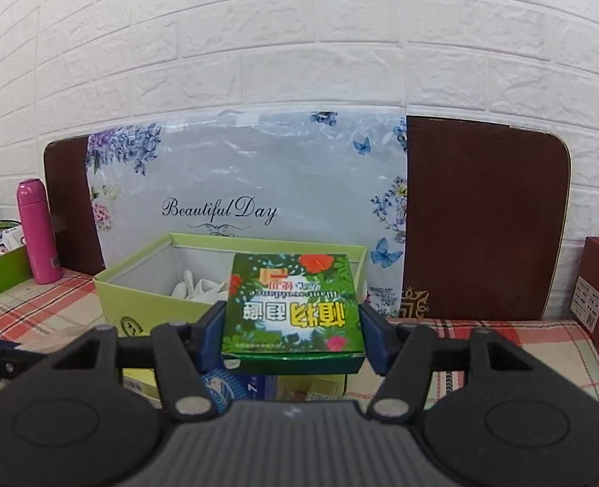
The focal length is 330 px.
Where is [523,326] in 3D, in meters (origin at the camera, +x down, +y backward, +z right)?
(0.107, -0.346, 0.280)

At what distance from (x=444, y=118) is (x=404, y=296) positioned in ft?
0.722

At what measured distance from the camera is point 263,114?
38.3 cm

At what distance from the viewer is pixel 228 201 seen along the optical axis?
0.424 m

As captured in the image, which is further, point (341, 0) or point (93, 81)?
point (93, 81)

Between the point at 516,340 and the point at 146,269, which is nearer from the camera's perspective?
the point at 516,340

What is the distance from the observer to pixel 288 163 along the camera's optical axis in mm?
389

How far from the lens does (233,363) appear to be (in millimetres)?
115

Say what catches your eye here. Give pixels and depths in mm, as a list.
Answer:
- floral board (246, 187): 412 mm
- pink bottle (37, 237): 487 mm
- light green box (141, 296): 305 mm
- green floral box (293, 310): 127 mm

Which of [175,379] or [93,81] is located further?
[93,81]

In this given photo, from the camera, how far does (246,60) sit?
38.1cm

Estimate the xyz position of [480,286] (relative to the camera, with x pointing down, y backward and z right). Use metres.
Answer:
(0.056, -0.376, 0.226)

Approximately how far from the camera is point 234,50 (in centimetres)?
38.0

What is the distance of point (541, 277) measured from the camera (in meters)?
0.349

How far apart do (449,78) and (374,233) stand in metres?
0.207

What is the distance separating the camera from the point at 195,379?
0.221 feet

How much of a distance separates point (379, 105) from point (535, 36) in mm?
234

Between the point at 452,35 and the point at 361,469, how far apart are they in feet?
1.379
